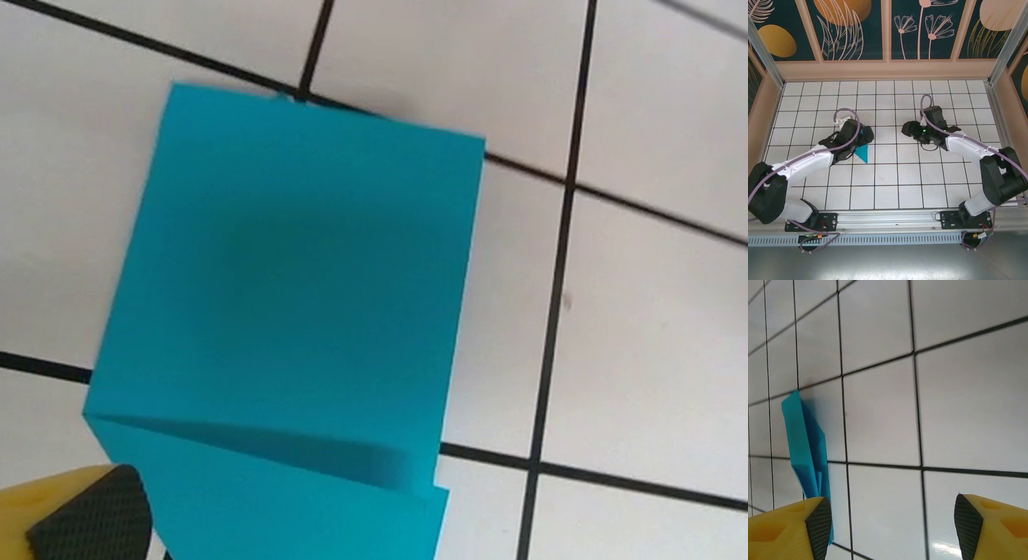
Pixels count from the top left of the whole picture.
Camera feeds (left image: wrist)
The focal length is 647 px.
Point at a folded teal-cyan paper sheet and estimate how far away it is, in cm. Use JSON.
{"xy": [296, 406], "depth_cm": 17.4}
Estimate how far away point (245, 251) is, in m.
0.183
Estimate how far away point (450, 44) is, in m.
0.233
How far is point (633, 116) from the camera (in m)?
0.254
